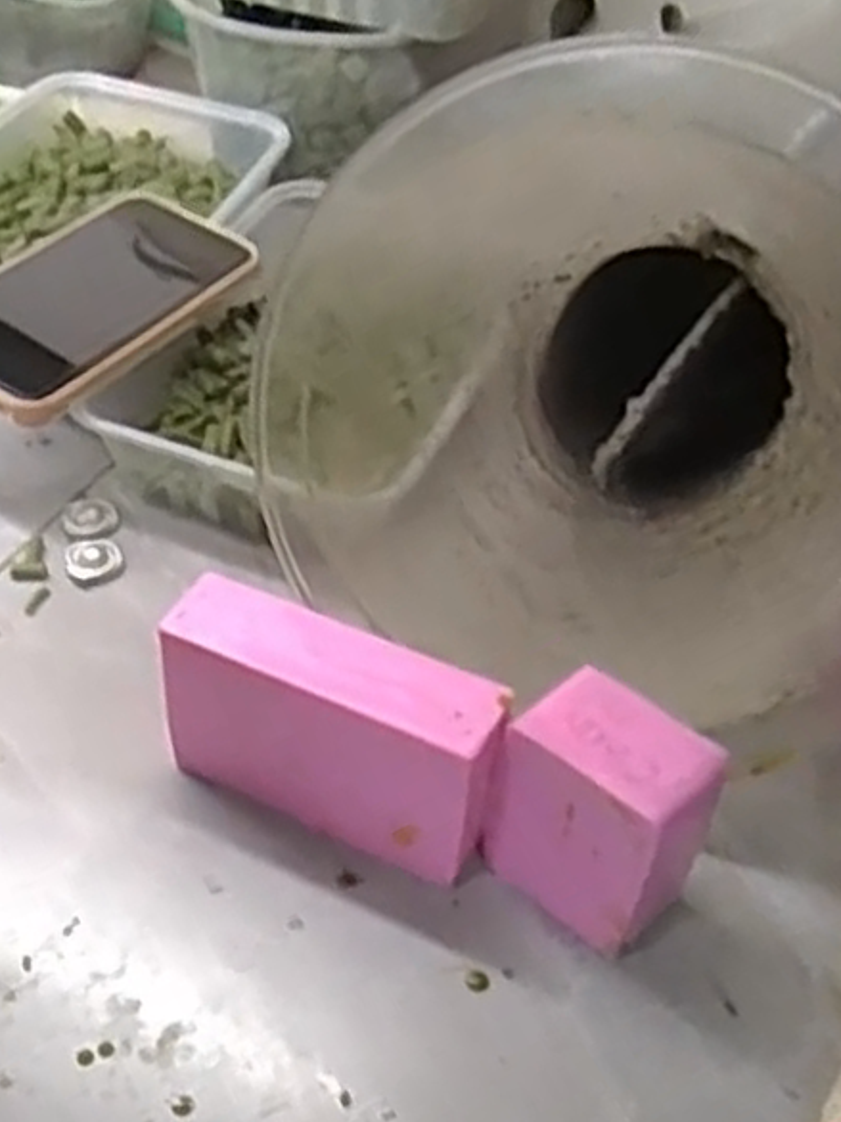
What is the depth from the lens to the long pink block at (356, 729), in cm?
41.9
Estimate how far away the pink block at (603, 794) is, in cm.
39.4
